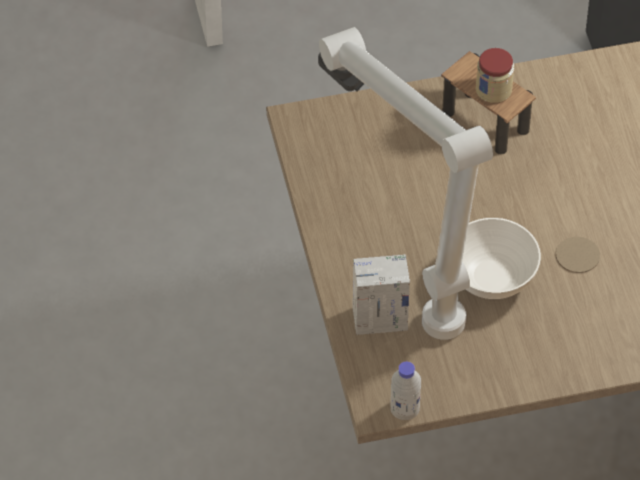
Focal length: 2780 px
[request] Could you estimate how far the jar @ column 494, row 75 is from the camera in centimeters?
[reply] 556 cm
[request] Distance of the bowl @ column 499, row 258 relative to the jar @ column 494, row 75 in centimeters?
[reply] 37 cm
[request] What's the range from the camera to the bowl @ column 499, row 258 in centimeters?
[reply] 553 cm
